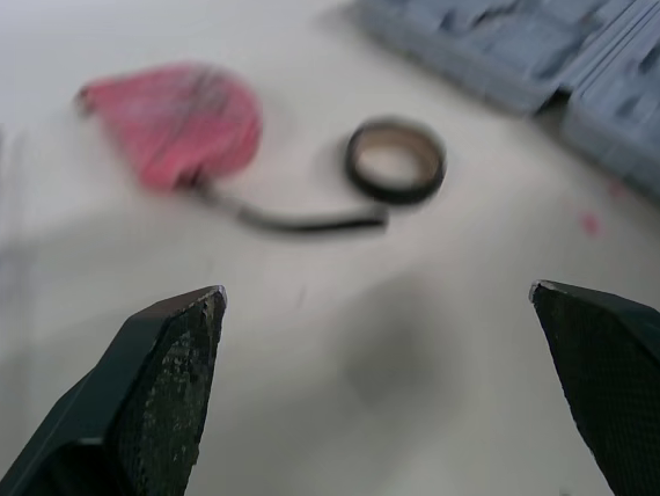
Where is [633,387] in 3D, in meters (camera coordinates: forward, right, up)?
(0.067, 0.046, -0.021)

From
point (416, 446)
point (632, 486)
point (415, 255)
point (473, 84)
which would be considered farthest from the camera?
point (473, 84)

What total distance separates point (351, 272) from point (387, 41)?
0.503 ft

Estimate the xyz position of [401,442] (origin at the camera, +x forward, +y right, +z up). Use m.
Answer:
(0.118, 0.019, -0.051)

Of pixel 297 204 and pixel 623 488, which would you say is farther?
pixel 297 204

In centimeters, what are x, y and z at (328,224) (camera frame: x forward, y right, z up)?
(16.2, 0.0, 0.8)

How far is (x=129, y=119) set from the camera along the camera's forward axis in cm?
17.4

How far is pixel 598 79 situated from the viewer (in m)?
0.230

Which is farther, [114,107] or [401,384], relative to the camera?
[114,107]

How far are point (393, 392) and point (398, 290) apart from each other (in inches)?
1.37

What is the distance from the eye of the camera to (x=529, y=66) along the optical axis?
0.224m

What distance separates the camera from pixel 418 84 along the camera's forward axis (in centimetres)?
22.3

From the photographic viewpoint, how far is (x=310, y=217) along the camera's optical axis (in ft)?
0.536

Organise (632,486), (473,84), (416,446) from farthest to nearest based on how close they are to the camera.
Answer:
(473,84) > (416,446) > (632,486)

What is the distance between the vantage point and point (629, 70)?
0.241 meters

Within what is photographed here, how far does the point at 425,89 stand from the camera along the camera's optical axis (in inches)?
8.65

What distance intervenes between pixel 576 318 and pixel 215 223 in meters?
0.113

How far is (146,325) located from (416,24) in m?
0.227

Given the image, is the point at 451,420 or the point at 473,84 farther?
the point at 473,84

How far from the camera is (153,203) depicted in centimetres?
15.8

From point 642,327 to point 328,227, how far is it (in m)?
0.106

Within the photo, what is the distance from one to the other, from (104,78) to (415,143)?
0.132 meters

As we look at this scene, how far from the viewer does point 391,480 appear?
112 mm
